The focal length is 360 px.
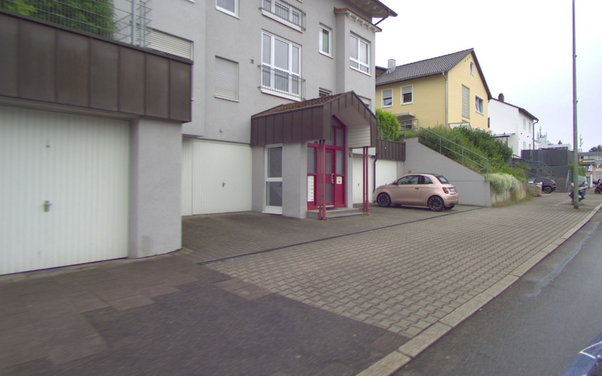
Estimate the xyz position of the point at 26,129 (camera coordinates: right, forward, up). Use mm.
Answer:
(-4054, 5331, 838)

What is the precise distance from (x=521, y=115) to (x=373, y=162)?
33.6 meters

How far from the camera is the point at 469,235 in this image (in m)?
8.78

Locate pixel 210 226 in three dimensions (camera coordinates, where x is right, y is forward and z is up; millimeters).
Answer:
(-2287, 9224, -924)

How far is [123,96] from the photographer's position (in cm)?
579

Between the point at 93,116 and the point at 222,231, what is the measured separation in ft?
12.4

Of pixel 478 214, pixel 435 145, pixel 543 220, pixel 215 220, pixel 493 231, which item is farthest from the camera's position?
pixel 435 145

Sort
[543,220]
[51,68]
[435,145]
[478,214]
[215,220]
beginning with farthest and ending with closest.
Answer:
[435,145] → [478,214] → [543,220] → [215,220] → [51,68]

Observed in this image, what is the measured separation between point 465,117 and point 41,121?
2937cm

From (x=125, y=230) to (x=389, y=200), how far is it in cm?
1200

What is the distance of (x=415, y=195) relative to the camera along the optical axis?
15372 mm

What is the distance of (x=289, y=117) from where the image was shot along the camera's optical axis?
11.6 meters

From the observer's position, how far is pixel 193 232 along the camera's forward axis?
8.31m

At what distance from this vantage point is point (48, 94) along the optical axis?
16.5 feet

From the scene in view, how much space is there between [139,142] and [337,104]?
654cm

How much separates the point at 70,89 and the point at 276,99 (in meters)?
9.04

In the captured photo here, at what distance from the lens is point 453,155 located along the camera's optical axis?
19.5 meters

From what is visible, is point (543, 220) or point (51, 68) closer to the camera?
point (51, 68)

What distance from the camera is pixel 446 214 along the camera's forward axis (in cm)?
1326

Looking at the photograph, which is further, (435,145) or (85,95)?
(435,145)

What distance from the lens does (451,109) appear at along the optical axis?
87.4 feet

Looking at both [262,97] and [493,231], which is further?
[262,97]

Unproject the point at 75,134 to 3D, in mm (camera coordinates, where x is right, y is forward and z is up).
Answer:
(-3617, 5782, 830)
